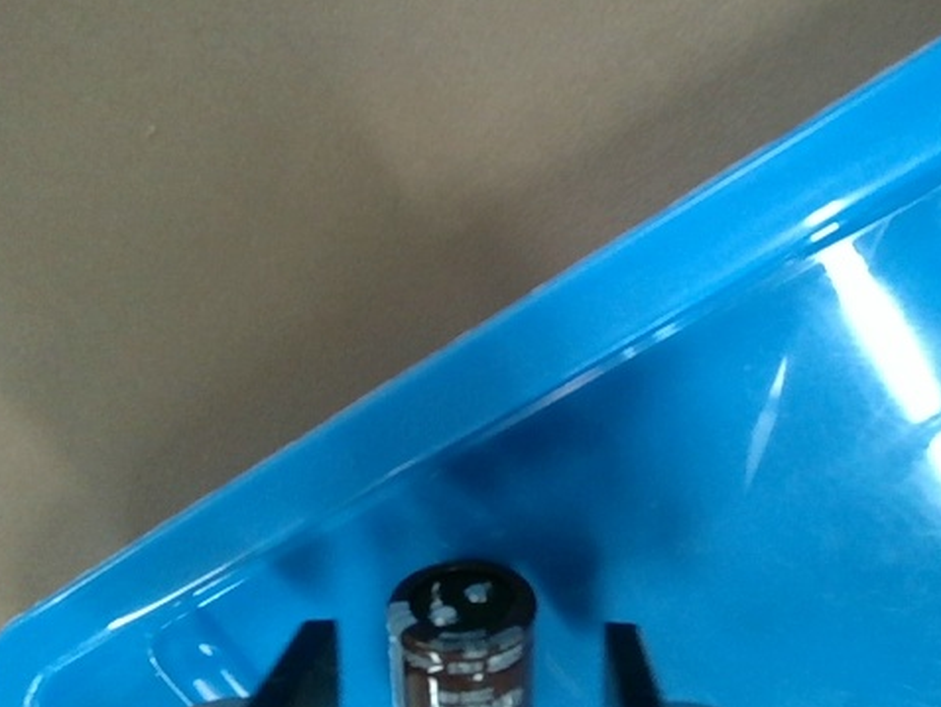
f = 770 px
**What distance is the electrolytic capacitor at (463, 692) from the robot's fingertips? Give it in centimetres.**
I'd put it at 2.2cm.

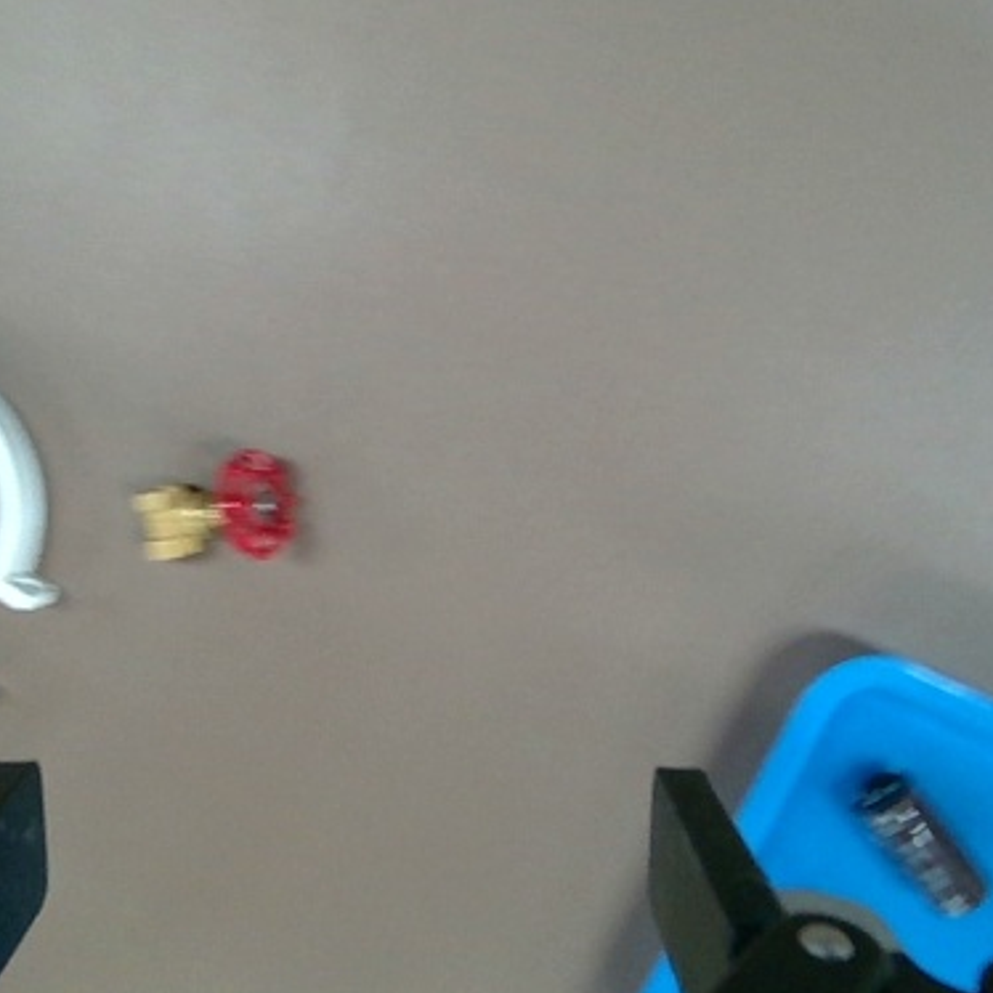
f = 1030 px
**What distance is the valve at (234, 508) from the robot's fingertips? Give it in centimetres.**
I'd put it at 31.3cm.

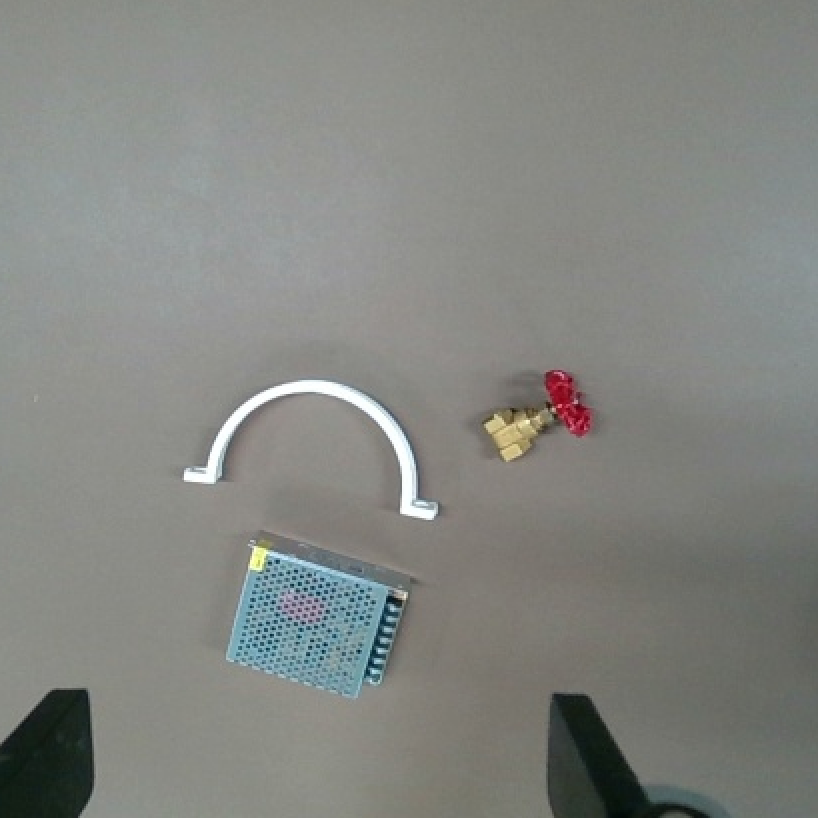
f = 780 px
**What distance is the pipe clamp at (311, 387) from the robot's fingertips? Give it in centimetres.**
I'd put it at 44.0cm.

